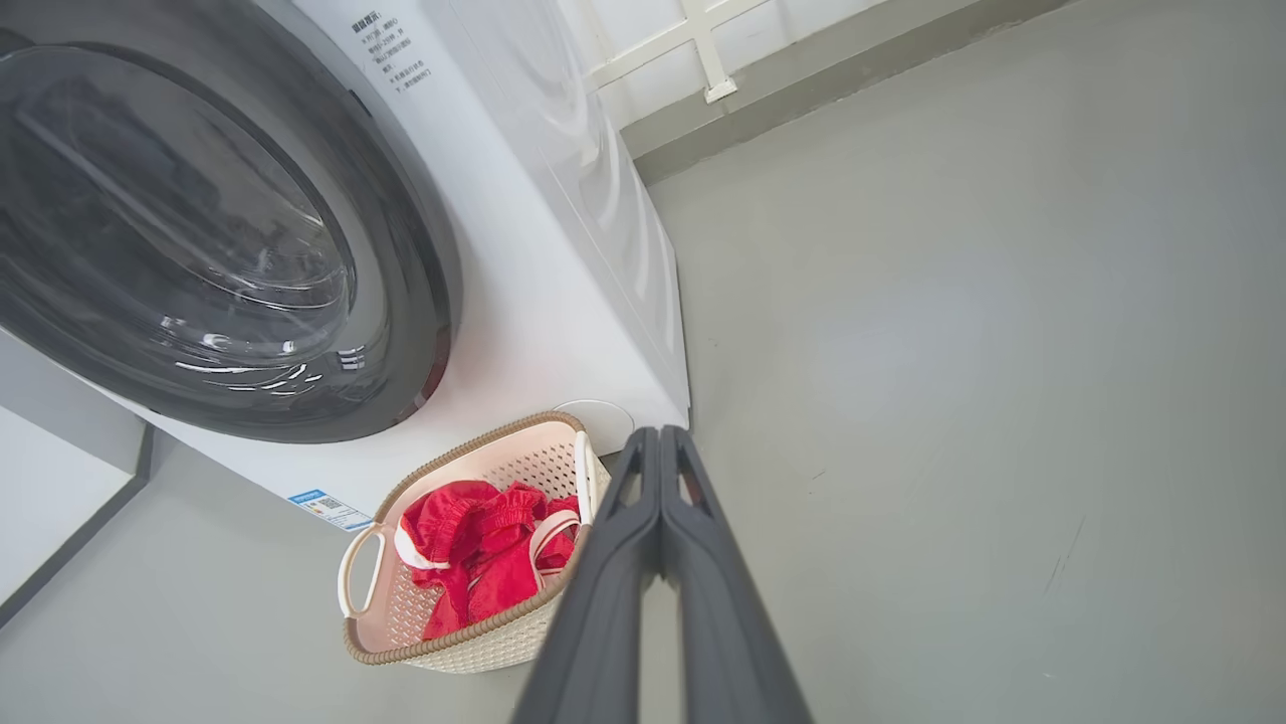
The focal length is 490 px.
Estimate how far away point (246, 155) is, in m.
0.353
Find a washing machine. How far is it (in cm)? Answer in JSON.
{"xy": [256, 278], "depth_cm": 44.4}
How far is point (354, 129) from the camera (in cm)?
30.1
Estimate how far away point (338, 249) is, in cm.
37.6
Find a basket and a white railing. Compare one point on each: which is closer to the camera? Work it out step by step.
Basket: at (538, 450), depth ≈ 55.0 cm
White railing: at (658, 46), depth ≈ 97.4 cm
Depths: 55.0 < 97.4
Answer: basket
